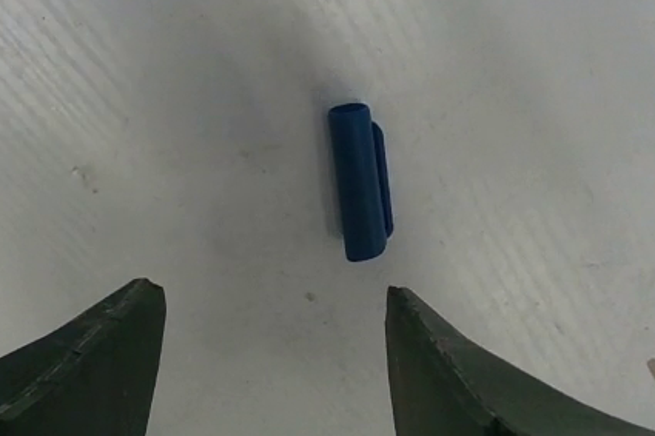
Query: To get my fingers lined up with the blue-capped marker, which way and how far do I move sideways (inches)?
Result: right: 0.8
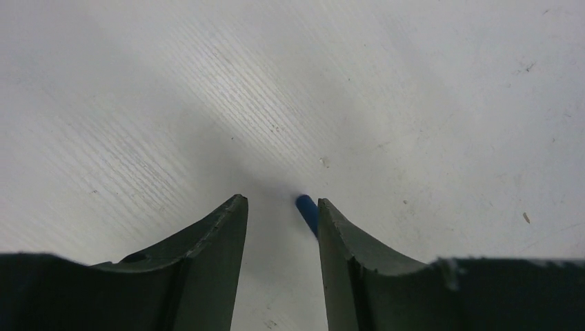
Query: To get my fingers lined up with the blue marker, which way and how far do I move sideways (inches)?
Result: right: 0.6
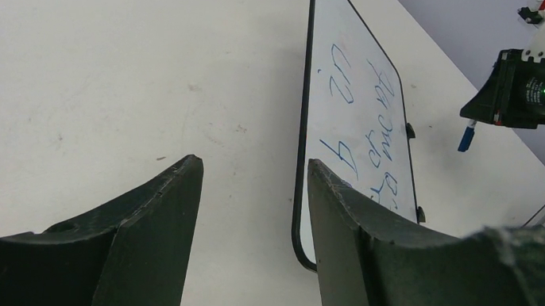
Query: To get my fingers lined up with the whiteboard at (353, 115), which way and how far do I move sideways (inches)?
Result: right: 4.4
